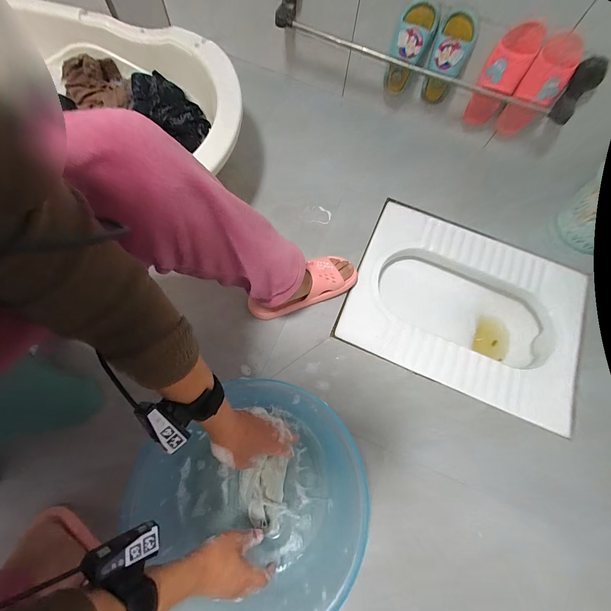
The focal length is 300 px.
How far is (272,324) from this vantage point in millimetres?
700

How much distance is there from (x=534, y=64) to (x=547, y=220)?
36.6 cm

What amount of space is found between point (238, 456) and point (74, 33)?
106.8cm

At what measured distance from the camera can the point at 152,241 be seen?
12.73 inches

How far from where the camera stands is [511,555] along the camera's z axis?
0.56 meters

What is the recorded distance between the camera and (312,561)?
20.62 inches

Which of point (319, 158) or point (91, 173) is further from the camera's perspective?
point (319, 158)

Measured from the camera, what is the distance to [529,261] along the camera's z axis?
0.79 m

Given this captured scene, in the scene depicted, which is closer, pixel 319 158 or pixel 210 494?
pixel 210 494

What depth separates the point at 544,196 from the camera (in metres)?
0.81

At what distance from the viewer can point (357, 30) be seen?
887 millimetres

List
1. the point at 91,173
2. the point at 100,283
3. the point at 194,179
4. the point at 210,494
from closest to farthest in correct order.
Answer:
the point at 100,283, the point at 91,173, the point at 194,179, the point at 210,494

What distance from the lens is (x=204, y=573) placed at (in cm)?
37.6

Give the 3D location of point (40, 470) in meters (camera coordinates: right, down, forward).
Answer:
(-0.492, 0.306, 0.552)

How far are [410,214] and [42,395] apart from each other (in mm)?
917

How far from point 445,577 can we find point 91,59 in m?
1.38

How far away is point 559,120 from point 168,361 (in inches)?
38.58

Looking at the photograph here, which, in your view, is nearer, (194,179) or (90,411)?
(194,179)

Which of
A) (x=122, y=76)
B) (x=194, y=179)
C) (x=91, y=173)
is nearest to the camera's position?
(x=91, y=173)

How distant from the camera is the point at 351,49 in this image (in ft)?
2.38

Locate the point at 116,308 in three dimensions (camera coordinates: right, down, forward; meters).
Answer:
(-0.161, 0.003, 0.253)

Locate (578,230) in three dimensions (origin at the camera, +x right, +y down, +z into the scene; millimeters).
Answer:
(692, -190, 754)

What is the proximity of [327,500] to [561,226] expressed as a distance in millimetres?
877
